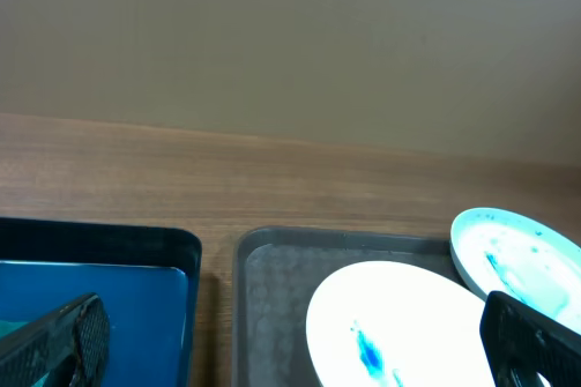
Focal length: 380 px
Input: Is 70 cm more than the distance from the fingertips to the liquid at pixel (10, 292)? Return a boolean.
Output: true
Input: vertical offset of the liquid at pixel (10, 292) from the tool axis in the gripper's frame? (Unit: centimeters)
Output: It's 12.5 cm down in the gripper's frame.
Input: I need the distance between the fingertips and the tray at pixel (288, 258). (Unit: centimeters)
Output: Estimated at 28.0 cm.
